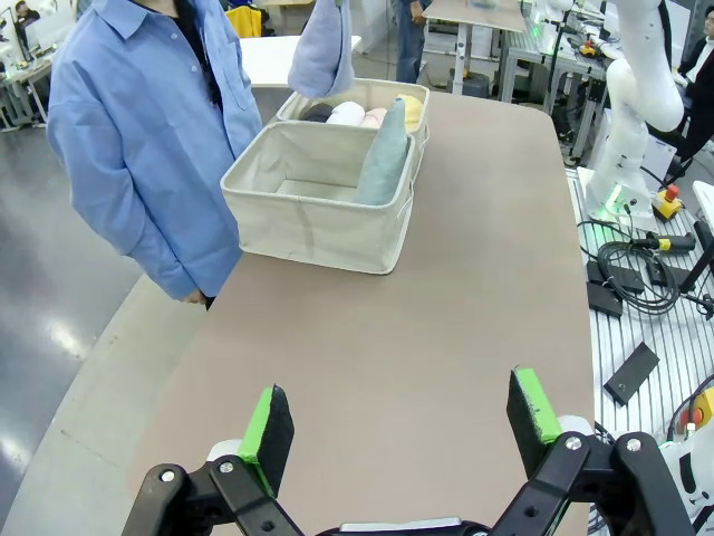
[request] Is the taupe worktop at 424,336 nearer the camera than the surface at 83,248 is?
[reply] yes
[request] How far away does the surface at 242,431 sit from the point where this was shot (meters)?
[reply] 0.486 m
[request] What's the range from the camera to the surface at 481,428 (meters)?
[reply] 0.479 m
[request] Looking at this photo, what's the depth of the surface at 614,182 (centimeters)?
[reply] 88.8 cm
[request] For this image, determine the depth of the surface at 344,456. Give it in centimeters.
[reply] 46.4 cm
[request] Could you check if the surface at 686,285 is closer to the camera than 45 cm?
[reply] no
